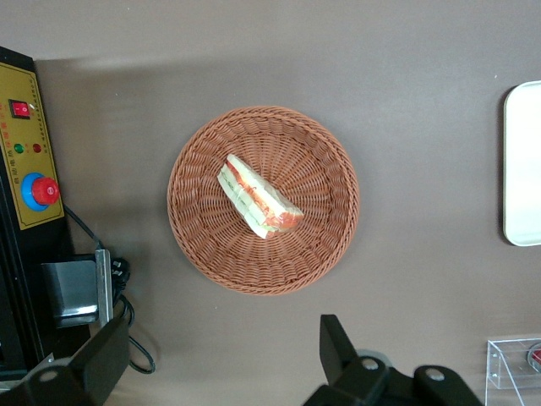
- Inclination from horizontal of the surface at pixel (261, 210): 41 degrees
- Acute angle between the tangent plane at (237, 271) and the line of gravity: 34 degrees
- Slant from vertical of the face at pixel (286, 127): 26 degrees
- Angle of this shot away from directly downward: 10 degrees
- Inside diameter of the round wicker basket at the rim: 274 mm
